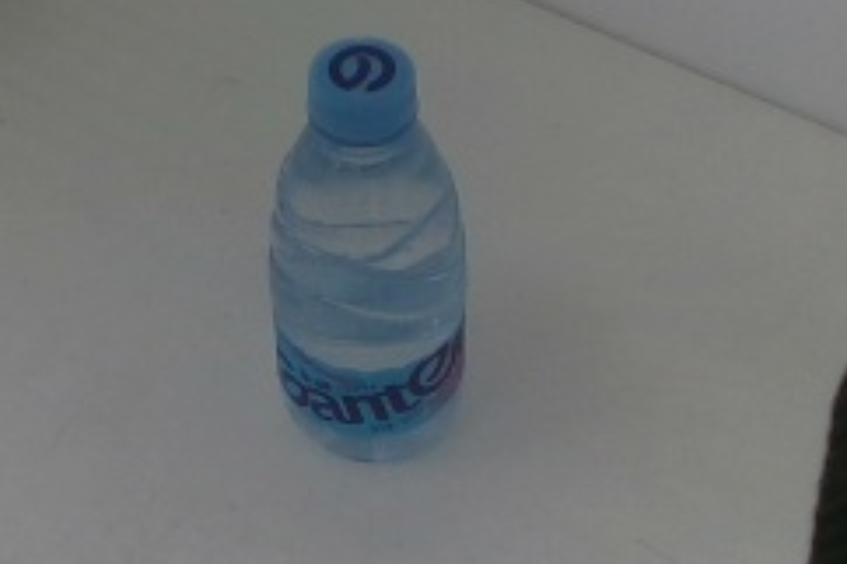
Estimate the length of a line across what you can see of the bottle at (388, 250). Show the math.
True size: about 5.9 cm
Opposite edges: (271, 250), (463, 250)
Apparent size = 463 - 271 = 192 px
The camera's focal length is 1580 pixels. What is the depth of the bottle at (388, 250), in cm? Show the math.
Distance from the camera = focal length * true size / apparent size = 1580 * 5.9 / 192 = 48.6 cm
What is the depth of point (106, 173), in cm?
64.3
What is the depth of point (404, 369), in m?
0.50
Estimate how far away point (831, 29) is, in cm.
61.0
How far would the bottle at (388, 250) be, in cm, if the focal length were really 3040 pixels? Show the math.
Distance from the camera = focal length * true size / apparent size = 3040 * 5.9 / 192 = 93.4 cm
